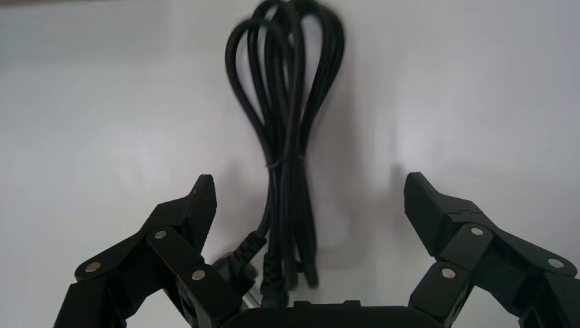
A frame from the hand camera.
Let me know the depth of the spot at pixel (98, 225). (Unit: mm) 218
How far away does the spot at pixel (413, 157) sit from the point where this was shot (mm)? 177
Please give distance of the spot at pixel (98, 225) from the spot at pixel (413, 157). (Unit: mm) 225
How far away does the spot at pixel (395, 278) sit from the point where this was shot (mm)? 186
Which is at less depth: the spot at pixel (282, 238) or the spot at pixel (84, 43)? spot at pixel (282, 238)
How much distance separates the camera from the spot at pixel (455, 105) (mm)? 171
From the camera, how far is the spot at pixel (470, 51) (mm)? 167
